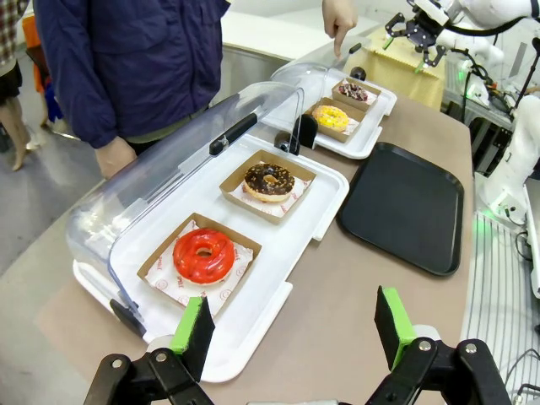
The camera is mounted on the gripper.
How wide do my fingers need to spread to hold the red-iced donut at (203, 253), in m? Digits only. 0.090
